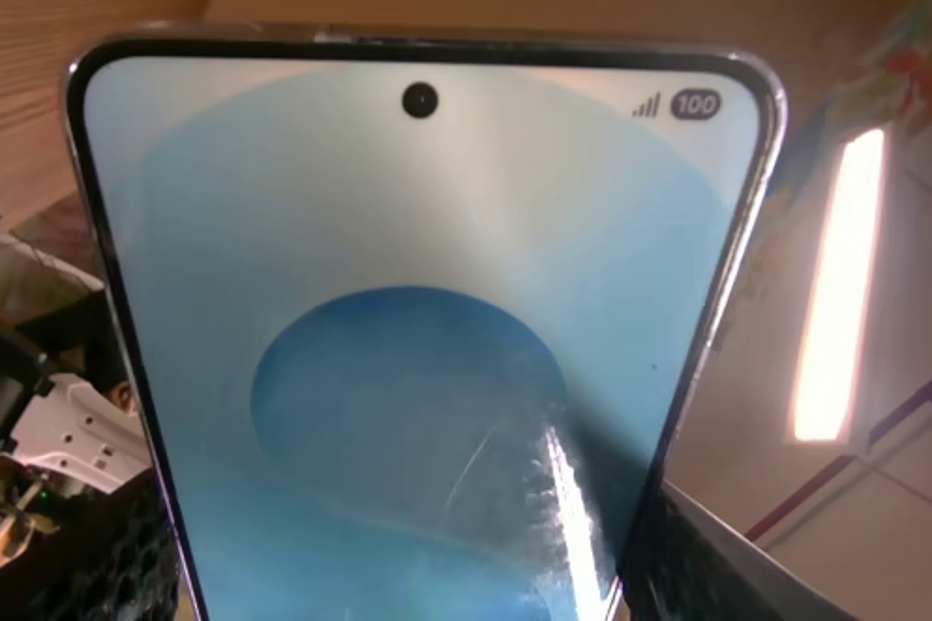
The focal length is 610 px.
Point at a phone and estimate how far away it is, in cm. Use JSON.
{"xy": [424, 226], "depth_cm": 6.8}
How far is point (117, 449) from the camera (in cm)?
45.8
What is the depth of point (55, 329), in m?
1.818
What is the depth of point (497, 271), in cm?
7.0
